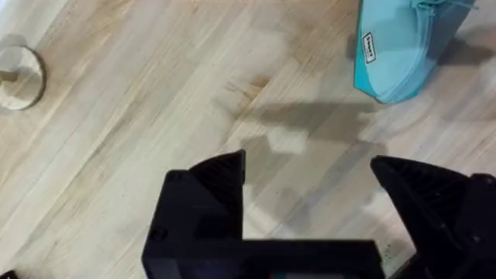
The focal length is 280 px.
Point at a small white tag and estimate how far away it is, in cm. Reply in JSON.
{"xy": [367, 39], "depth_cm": 32.2}
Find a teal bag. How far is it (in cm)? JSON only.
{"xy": [407, 29], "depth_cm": 28.0}
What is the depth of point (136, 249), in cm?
42.8
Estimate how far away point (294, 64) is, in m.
0.38
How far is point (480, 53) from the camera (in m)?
0.34
